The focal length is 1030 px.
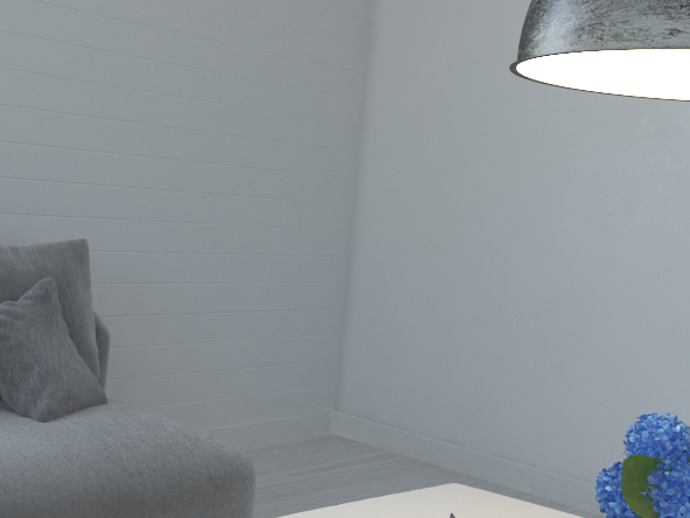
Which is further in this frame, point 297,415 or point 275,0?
point 297,415

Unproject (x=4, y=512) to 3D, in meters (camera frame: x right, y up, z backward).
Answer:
(-0.94, -0.70, -2.80)

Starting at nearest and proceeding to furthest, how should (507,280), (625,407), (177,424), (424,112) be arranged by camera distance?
(177,424) < (625,407) < (507,280) < (424,112)

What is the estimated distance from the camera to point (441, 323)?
5483mm

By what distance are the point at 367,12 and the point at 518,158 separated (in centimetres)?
130

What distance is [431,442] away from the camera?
5484 millimetres

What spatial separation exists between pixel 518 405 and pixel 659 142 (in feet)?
4.71

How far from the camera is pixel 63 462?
10.1ft

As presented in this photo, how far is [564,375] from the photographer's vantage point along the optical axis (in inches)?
198

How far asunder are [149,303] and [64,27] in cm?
133

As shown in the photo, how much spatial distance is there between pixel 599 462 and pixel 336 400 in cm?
162

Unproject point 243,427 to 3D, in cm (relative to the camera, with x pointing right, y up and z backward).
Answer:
(-53, -88, -538)

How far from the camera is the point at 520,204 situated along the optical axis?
5183 millimetres

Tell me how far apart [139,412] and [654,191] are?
8.31ft

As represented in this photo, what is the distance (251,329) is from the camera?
5.38m

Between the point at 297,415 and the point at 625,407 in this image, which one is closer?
the point at 625,407

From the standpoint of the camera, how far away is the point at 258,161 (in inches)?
208

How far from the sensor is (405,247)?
222 inches

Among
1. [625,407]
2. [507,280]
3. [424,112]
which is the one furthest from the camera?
[424,112]

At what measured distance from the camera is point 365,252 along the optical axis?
19.1ft

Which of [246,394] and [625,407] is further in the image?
[246,394]

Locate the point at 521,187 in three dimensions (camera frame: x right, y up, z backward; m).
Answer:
(0.87, 0.36, -5.18)

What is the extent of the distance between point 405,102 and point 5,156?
231cm
